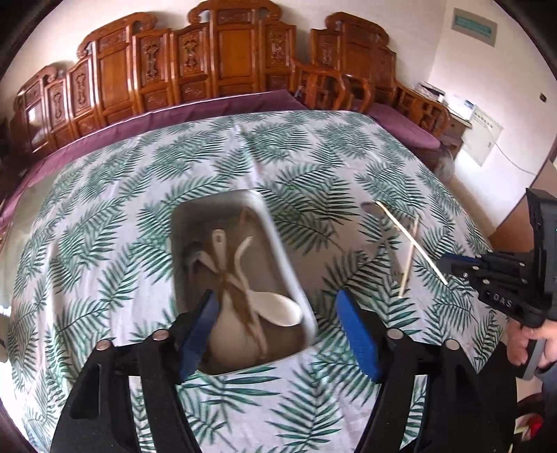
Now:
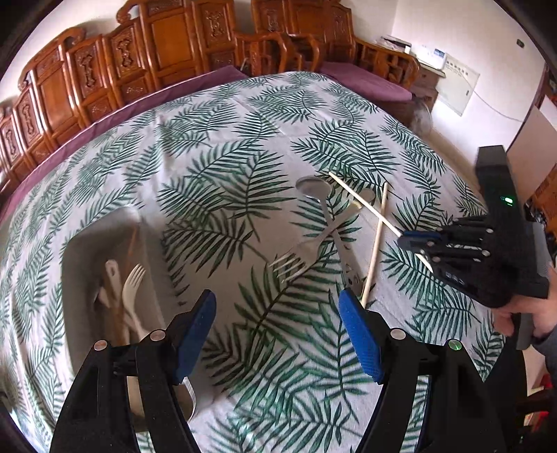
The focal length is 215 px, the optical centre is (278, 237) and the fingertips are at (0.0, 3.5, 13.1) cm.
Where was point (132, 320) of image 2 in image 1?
[240, 281]
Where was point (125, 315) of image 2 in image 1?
[231, 277]
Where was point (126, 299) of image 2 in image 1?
[236, 263]
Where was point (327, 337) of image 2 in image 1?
[381, 307]
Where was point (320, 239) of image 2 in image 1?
[377, 244]
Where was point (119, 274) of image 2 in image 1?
[226, 242]
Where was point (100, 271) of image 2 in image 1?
[199, 238]
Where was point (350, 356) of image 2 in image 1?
[396, 321]
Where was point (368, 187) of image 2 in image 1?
[406, 216]
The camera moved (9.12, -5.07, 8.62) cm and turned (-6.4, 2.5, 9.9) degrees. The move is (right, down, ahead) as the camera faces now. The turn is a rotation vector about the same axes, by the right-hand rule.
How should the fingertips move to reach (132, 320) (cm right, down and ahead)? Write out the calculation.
Same point in image 1: (240, 281)
Lens distortion: too large to triangulate
Depth ≈ 16.6 cm
Right of the camera ≈ -14.5 cm
Down from the camera ≈ 8.2 cm
From the fingertips = (right, down, depth) − fingertips = (-14.5, 8.2, 16.6) − (0.0, 3.5, 13.1) = (-14.5, 4.7, 3.5) cm
Between the fingers? no
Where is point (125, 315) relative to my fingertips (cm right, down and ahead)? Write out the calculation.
Same point in image 1: (231, 277)
Lens distortion: too large to triangulate
Depth ≈ 16.8 cm
Right of the camera ≈ -15.6 cm
Down from the camera ≈ 8.1 cm
From the fingertips = (right, down, depth) − fingertips = (-15.6, 8.1, 16.8) − (0.0, 3.5, 13.1) = (-15.6, 4.6, 3.7) cm
Between the fingers? no
